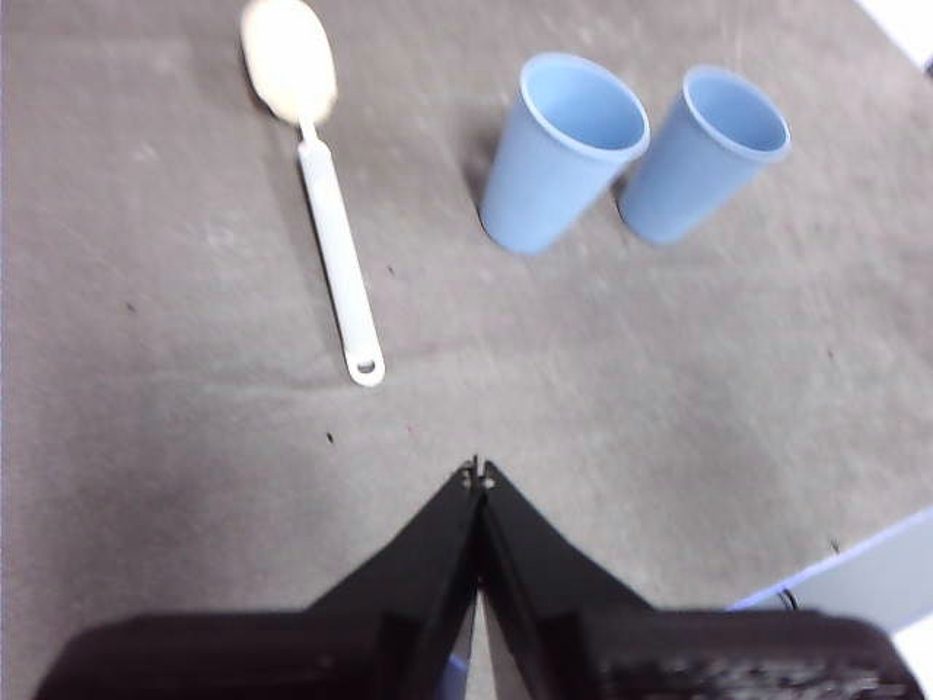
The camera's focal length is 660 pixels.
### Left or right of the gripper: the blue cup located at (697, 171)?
Right.

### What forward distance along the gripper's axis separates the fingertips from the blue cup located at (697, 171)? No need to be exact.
0.33 metres.

